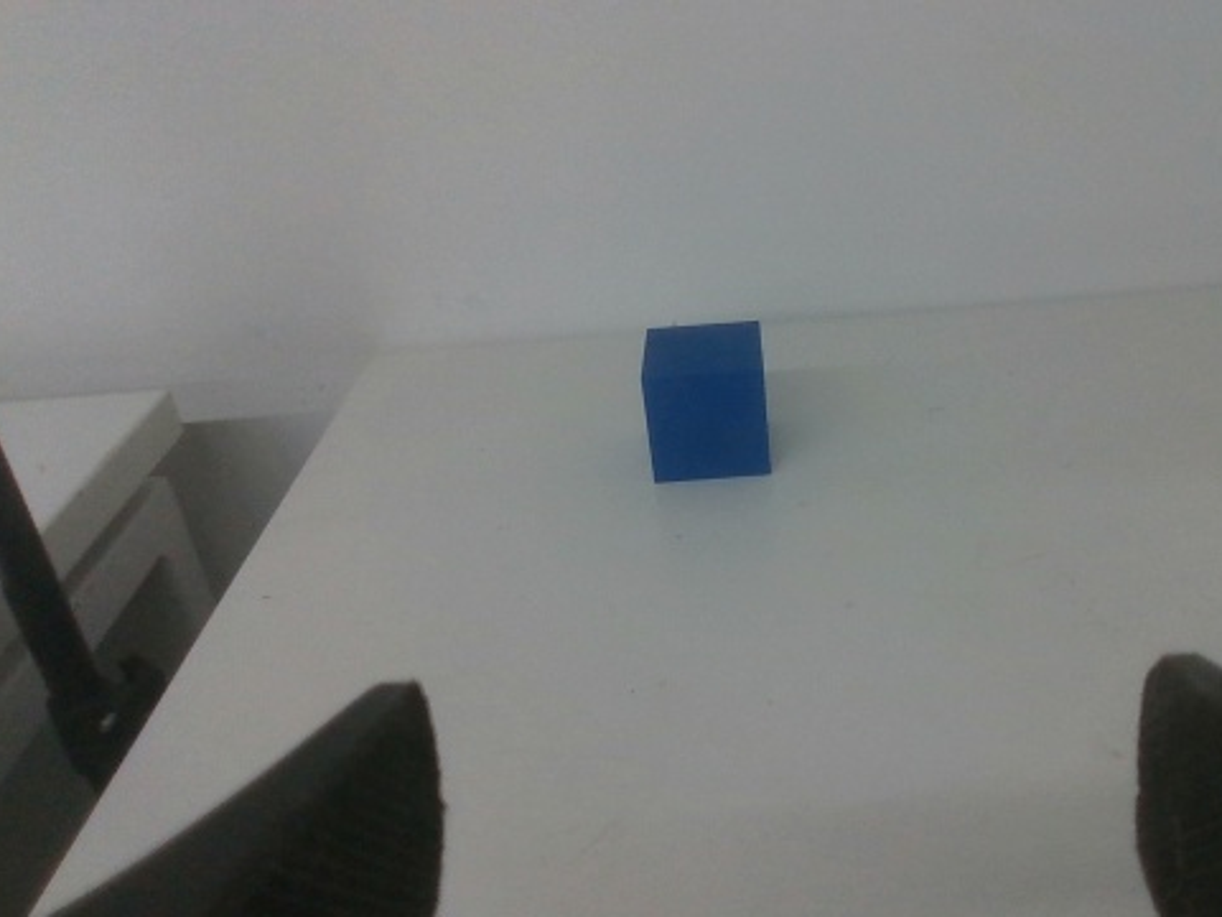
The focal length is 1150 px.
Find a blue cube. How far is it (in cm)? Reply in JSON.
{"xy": [709, 398], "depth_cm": 47.2}
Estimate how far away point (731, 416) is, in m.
0.477
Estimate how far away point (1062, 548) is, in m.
0.432
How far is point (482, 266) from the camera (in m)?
0.621
